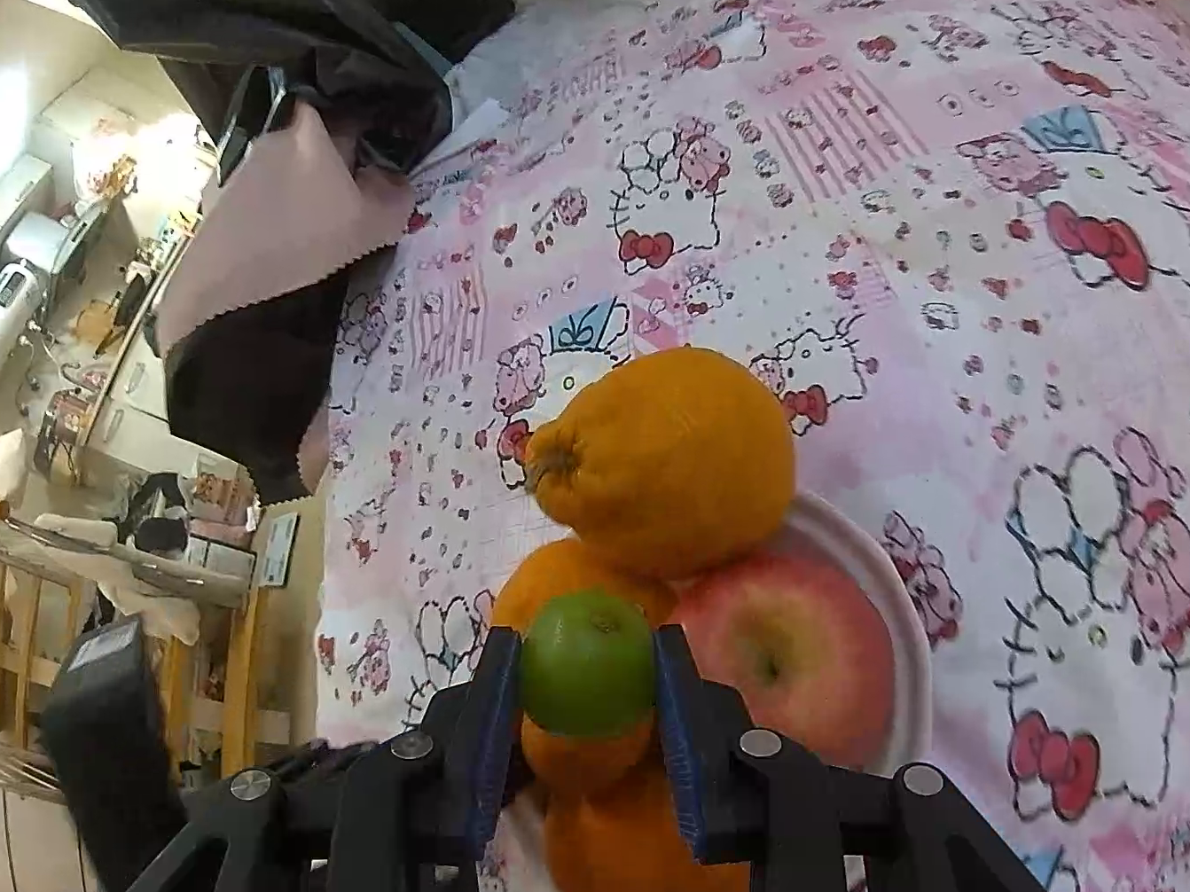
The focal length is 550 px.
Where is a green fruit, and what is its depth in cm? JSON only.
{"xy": [585, 664], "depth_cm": 11.1}
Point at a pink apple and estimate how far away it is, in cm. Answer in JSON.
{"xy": [782, 628], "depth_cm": 14.9}
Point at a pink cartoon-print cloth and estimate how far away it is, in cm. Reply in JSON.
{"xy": [984, 183], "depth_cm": 18.1}
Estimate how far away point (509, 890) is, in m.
0.233
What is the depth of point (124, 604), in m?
1.054
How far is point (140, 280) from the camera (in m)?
2.028
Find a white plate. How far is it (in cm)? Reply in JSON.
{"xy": [817, 532], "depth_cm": 19.2}
